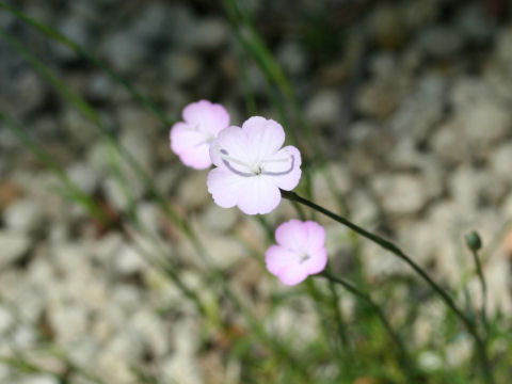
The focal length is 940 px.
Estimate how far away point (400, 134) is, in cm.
47.1
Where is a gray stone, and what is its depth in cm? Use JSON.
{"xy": [400, 193], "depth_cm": 44.7}
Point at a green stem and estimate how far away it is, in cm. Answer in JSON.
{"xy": [374, 308], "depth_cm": 26.6}
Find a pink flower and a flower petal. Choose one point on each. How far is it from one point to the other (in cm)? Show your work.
Pink flower: at (253, 166), depth ≈ 22.4 cm
Flower petal: at (190, 146), depth ≈ 24.5 cm
Gap across the image ≈ 1.8 cm
Depth gap = 24.5 − 22.4 = 2.1 cm
Straight-line distance = √(gap across the image² + depth gap²) = √(1.8² + 2.1²) = 2.8 cm
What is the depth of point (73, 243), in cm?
46.3
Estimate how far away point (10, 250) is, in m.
0.46
